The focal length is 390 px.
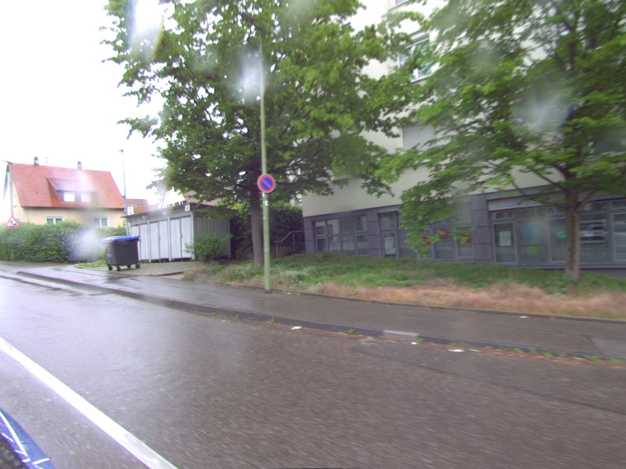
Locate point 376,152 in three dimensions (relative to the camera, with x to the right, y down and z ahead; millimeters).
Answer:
(1455, -1833, 8948)

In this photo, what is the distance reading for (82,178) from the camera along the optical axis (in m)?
47.9

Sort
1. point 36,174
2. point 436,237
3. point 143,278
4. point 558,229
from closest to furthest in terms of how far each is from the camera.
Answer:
point 436,237 → point 558,229 → point 143,278 → point 36,174

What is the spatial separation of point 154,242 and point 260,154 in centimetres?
970

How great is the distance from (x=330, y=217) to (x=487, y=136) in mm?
8804

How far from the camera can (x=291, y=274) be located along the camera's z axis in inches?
396

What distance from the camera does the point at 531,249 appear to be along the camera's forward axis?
1110 cm

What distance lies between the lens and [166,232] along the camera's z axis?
16.8 metres

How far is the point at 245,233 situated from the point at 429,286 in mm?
9917

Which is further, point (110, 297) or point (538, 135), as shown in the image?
point (110, 297)

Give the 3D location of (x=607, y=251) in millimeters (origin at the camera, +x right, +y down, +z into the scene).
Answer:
(7680, 443, 10069)

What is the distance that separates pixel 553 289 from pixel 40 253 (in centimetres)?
2693

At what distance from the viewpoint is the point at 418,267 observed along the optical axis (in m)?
11.4

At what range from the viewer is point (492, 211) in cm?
1162

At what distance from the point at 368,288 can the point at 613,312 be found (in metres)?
4.19

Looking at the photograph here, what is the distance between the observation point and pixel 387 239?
46.3 feet

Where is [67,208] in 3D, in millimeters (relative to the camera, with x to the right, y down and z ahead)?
(-26853, -2816, 43192)

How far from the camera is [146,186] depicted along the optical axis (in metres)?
13.7

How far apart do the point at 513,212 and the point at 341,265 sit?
529cm

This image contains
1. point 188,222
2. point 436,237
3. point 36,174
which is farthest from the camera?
point 36,174

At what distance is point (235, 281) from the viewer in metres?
10.5

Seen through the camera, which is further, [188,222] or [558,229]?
[188,222]

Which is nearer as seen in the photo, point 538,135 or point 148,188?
point 538,135
